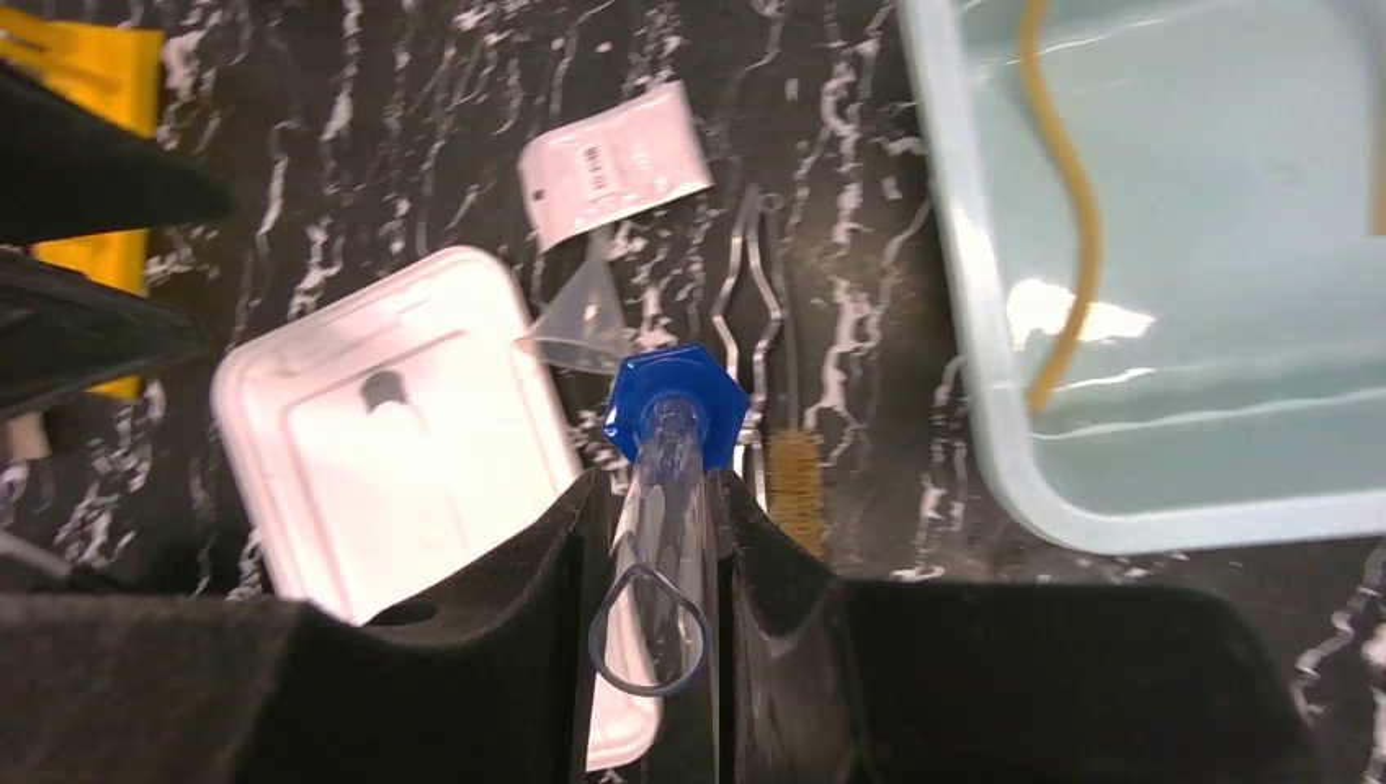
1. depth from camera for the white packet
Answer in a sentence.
It's about 14.1 inches away.
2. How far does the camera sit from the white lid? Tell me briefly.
Depth: 16.3 inches.
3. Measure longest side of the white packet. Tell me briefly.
About 3.8 inches.
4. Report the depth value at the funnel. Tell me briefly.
Somewhere near 15.1 inches.
